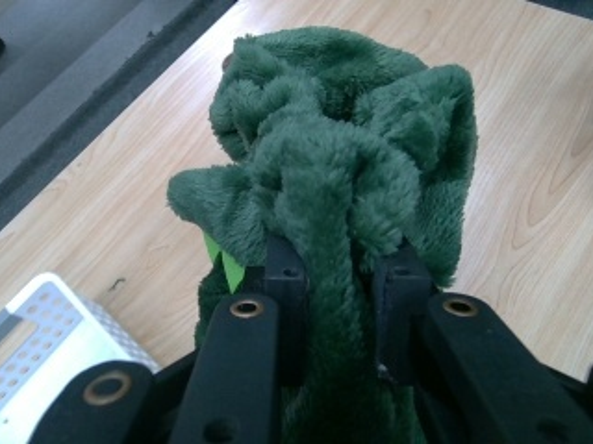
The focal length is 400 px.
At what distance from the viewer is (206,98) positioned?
1.603 feet

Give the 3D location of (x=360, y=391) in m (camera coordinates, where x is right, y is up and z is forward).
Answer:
(0.014, -0.036, 0.086)

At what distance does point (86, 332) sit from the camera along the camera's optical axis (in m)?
0.384

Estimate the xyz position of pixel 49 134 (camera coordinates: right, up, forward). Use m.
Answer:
(-0.815, 0.290, 1.298)

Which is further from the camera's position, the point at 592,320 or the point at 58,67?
the point at 58,67

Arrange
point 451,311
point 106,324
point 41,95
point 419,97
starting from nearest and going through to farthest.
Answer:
point 451,311 < point 419,97 < point 106,324 < point 41,95

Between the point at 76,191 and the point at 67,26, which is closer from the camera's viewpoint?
the point at 76,191

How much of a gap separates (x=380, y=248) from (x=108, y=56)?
1605 mm

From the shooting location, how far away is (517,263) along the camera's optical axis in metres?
0.355

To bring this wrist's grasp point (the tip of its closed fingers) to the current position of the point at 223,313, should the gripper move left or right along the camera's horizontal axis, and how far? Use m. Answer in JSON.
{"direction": "left", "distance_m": 0.020}

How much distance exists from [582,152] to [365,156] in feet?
1.319

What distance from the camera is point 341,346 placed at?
0.275ft

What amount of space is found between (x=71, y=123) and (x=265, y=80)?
143.0 centimetres

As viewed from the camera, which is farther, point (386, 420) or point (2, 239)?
point (2, 239)

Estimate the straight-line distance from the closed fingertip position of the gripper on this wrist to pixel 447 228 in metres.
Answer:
0.036

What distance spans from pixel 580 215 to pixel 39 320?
0.492 meters

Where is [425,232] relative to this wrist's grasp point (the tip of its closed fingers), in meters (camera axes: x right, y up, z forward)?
(0.029, 0.005, 0.000)

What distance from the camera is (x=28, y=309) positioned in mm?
334

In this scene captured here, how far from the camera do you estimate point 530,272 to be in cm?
35.0

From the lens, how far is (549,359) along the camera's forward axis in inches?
12.64

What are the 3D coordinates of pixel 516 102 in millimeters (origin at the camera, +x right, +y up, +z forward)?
(229, 125, 422)

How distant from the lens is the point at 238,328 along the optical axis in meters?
0.066

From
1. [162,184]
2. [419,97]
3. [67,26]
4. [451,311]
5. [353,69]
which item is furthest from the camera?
[67,26]

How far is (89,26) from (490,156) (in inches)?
63.47

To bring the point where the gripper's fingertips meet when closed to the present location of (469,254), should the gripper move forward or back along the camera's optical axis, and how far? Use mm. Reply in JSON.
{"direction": "forward", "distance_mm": 251}

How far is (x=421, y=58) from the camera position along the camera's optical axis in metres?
0.465
